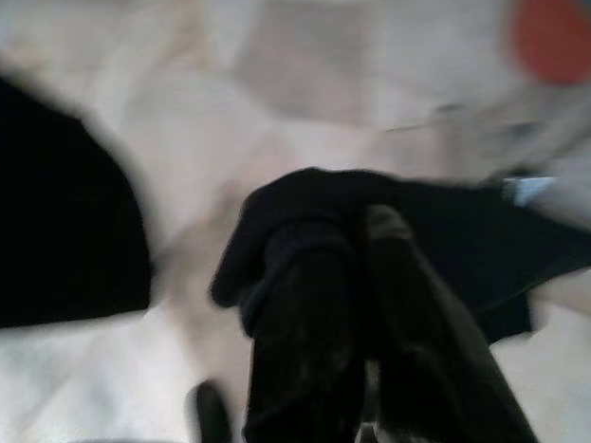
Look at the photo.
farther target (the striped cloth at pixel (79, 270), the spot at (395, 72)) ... can't see any striped cloth
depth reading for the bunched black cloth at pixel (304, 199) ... 87 mm
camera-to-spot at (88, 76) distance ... 850 mm
